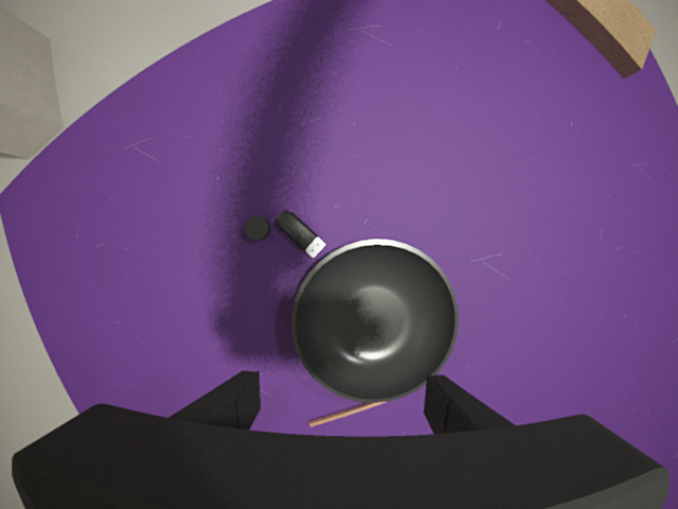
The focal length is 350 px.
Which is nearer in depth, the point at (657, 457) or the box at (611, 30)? The box at (611, 30) is nearer the lens.
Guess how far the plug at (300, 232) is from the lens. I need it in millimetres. Around 268 mm.
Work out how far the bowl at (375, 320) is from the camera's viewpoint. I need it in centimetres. Close to 27.7 cm.
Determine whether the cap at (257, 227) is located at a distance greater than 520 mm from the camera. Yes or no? No.
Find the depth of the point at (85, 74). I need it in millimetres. It's about 944 mm away.
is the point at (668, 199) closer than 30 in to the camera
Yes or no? Yes.
